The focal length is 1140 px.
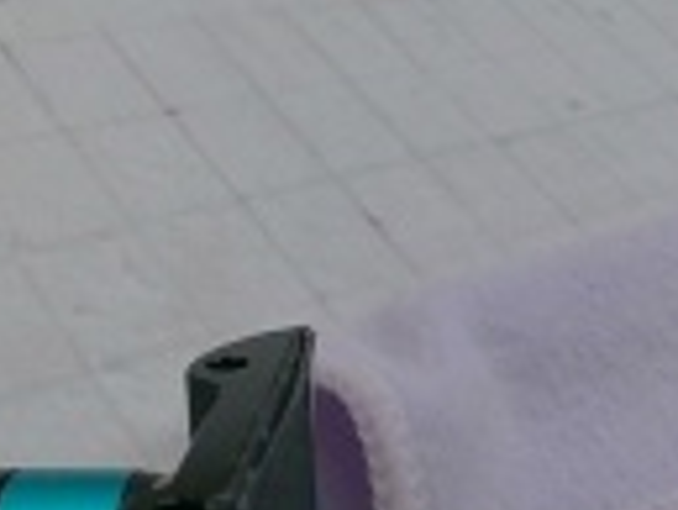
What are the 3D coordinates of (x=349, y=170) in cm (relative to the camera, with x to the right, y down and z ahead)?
(0.2, -1.5, 20.8)

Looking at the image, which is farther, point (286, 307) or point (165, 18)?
point (165, 18)

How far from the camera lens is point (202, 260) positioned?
7.10 inches

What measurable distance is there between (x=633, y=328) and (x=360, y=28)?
90 millimetres

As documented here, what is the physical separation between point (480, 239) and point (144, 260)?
0.061 meters

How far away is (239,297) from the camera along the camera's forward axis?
17.7 centimetres

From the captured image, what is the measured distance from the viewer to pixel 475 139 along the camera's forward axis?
8.90 inches

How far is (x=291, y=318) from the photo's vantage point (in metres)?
0.177

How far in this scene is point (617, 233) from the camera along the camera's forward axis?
211 mm

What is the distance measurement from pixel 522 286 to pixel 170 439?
6.9 centimetres

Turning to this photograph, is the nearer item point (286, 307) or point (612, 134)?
point (286, 307)

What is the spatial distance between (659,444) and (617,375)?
1.4 centimetres

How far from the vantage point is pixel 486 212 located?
209 millimetres

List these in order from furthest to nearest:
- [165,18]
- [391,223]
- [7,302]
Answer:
[165,18] → [391,223] → [7,302]

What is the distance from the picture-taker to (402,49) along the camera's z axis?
24.2 centimetres

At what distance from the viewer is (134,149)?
0.642 ft

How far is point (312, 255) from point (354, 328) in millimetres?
19

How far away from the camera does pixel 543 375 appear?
18.0cm

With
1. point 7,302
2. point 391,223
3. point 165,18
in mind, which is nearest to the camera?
point 7,302

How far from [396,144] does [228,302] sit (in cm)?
5.7

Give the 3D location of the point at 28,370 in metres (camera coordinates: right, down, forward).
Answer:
(-0.041, 0.016, 0.157)

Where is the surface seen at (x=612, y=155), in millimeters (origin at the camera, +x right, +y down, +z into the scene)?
(57, -20, 236)
